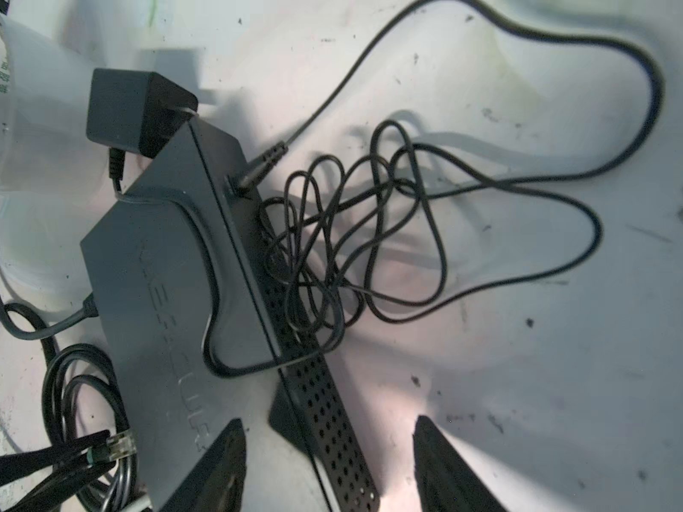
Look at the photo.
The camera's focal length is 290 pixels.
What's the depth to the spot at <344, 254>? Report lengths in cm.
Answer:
It's about 11.5 cm away.
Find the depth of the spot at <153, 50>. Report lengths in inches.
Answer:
The spot at <153, 50> sits about 6.4 in away.
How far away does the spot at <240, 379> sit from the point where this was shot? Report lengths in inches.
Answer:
Roughly 3.8 in.
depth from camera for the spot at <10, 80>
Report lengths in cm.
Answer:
13.6 cm or so.
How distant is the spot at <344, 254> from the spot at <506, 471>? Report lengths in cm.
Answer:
About 8.6 cm.
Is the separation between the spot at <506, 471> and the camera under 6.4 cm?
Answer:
no
